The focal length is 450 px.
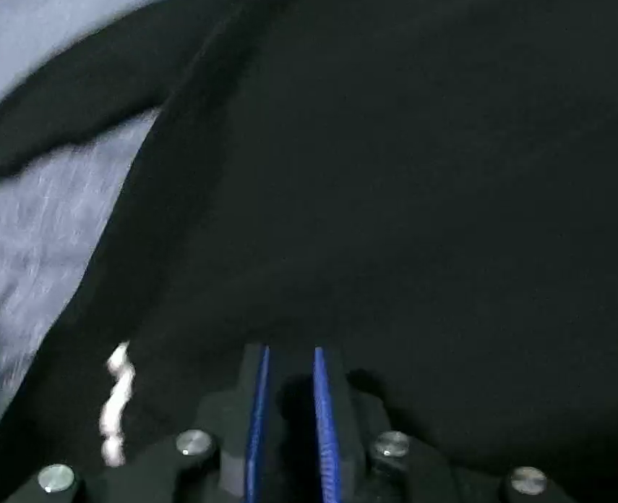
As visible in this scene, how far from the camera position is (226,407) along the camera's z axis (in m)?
0.095

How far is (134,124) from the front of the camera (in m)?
0.242

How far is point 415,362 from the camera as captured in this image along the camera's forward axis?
0.130 meters

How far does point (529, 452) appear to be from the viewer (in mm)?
107

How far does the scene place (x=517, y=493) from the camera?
0.210 feet

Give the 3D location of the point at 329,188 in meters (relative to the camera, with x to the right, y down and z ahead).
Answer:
(0.008, -0.024, 0.168)

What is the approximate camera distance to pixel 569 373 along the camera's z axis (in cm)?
11.2

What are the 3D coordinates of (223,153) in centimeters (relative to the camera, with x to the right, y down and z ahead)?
(-3.8, -4.3, 19.2)

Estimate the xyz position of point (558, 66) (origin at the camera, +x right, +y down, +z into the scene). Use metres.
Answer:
(0.108, -0.078, 0.157)

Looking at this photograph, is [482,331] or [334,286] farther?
[334,286]

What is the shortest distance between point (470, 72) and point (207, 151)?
0.122 metres

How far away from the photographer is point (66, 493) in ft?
0.200

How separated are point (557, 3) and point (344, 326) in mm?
186

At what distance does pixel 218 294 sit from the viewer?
164mm

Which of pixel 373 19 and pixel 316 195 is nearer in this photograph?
pixel 316 195

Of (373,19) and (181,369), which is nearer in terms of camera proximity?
(181,369)

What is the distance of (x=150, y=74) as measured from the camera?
0.786 feet

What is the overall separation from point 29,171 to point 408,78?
262mm

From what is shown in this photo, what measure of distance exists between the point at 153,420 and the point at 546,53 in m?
0.221

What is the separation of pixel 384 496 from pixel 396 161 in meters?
0.123

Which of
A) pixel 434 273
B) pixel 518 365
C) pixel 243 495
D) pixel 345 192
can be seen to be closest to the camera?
pixel 243 495

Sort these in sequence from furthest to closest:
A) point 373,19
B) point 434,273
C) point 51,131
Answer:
point 51,131 > point 373,19 > point 434,273

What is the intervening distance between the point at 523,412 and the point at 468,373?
21mm
